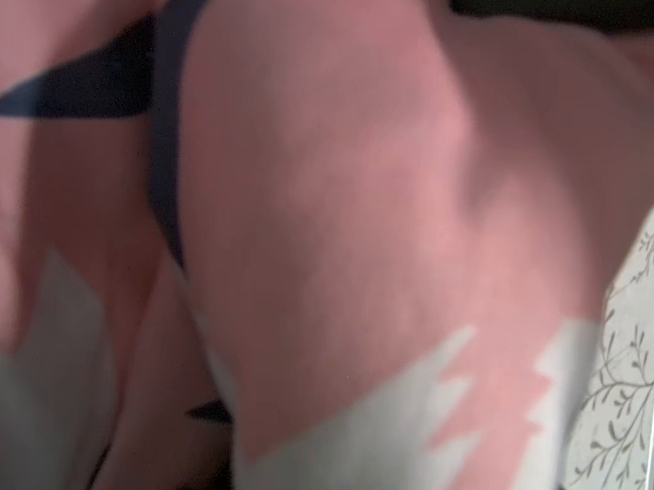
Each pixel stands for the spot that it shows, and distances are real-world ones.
Q1. Can you estimate how far pixel 54,45 is from pixel 118,103? A rough figure will do. Answer in a sentence.
A1. Pixel 118,103 and pixel 54,45 are 11 millimetres apart.

Q2. Can you estimate how far pixel 571,470 is from pixel 617,340? A rough figure will do. Answer in a sentence.
A2. Pixel 617,340 and pixel 571,470 are 58 millimetres apart.

Q3. Can you estimate how far pixel 29,21 is from pixel 32,395? A rough figure will do. Answer in a sentence.
A3. Pixel 32,395 and pixel 29,21 are 57 millimetres apart.

Q4. Who's farther from the camera here, pixel 617,340 or pixel 29,21? Answer in a sentence.
A4. Out of pixel 617,340 and pixel 29,21, the one further from the camera is pixel 617,340.

